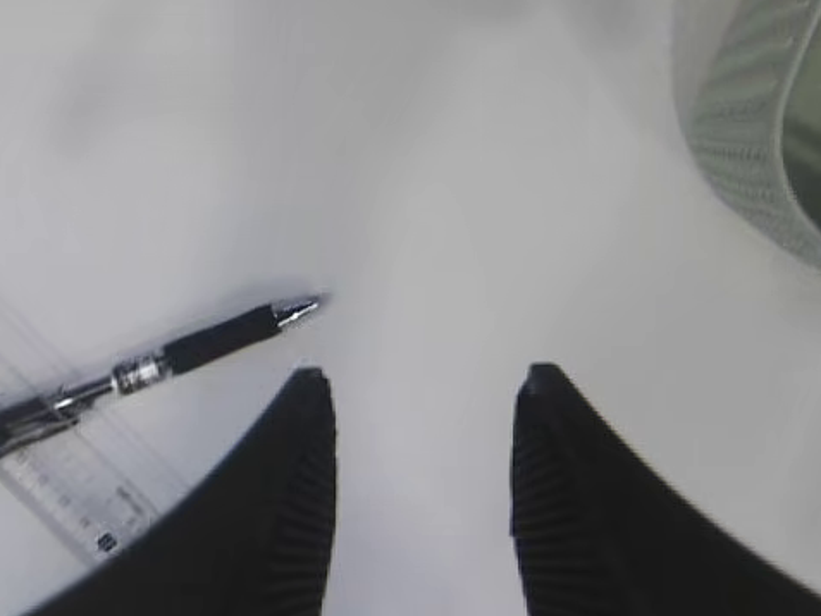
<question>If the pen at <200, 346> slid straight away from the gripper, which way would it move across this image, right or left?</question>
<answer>Left</answer>
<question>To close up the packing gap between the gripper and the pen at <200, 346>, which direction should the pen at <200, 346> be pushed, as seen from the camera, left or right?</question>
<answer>Right</answer>
